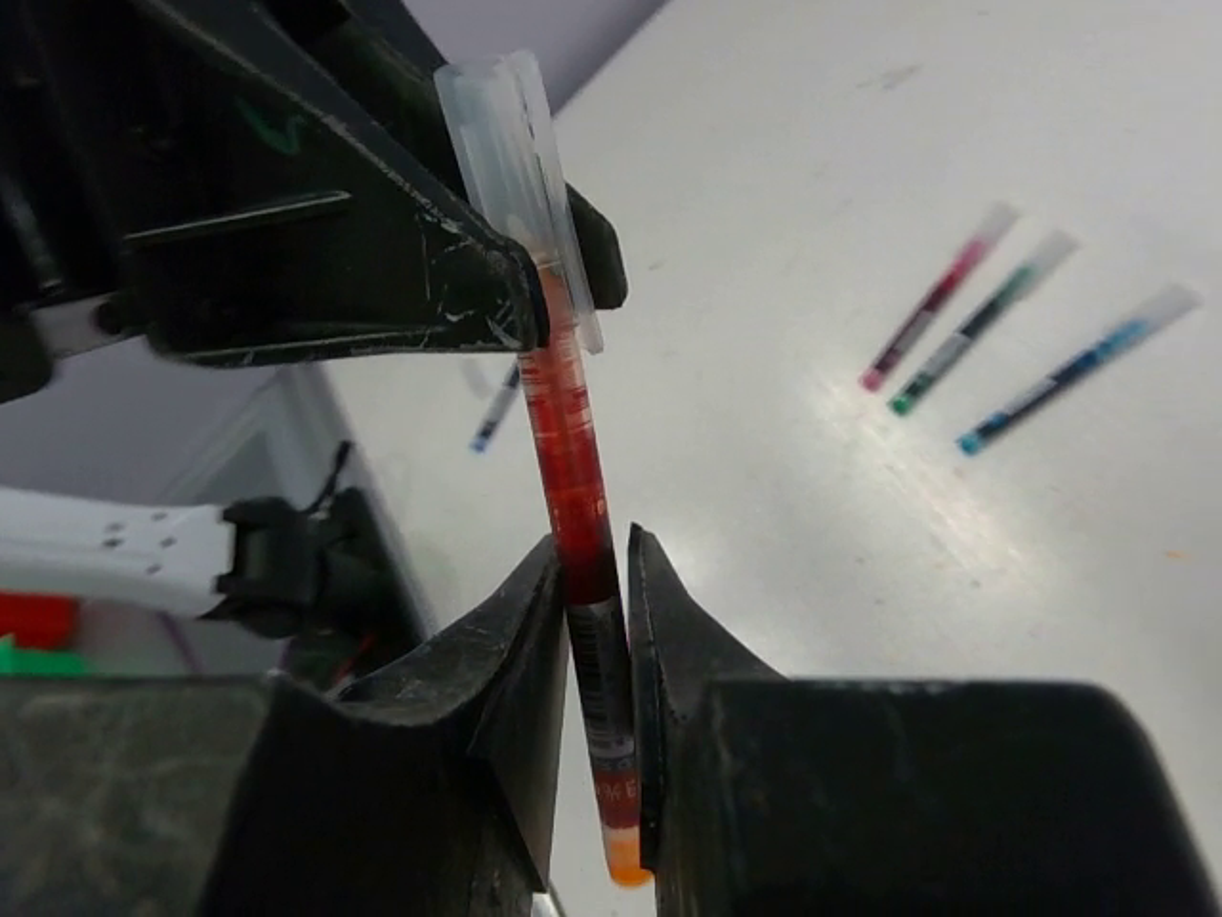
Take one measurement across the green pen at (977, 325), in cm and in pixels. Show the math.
True size ≈ 14.3 cm
Opposite edges: (894, 409), (1068, 235)
Size in pixels = √((1068 - 894)² + (409 - 235)²) = 246 px
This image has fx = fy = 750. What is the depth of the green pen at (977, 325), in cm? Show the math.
Distance from the camera = focal length · true size / size in pixels = 750 · 14.3 / 246 = 43.6 cm
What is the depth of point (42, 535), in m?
0.418
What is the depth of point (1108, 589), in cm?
37.6
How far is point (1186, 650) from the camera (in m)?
0.354
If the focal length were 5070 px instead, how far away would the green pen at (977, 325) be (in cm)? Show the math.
Distance from the camera = focal length · true size / size in pixels = 5070 · 14.3 / 246 = 294.7 cm
